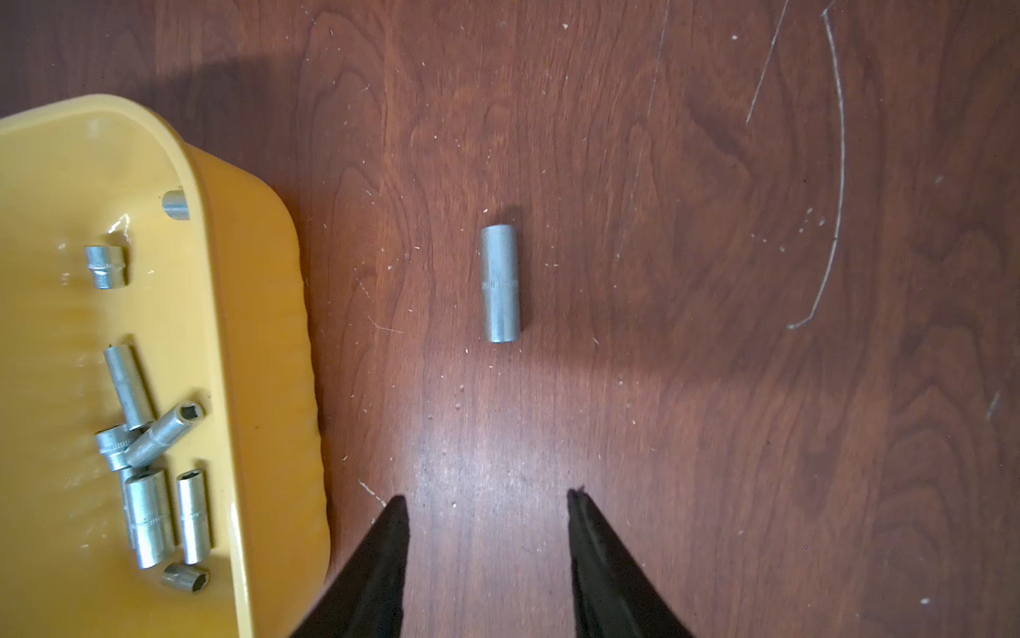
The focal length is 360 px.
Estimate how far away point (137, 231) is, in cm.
20.6
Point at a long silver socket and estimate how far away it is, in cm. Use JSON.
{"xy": [175, 424], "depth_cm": 19.4}
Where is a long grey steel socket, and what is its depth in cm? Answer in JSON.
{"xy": [501, 284], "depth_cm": 15.4}
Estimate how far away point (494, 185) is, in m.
0.166
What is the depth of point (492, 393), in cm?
17.2
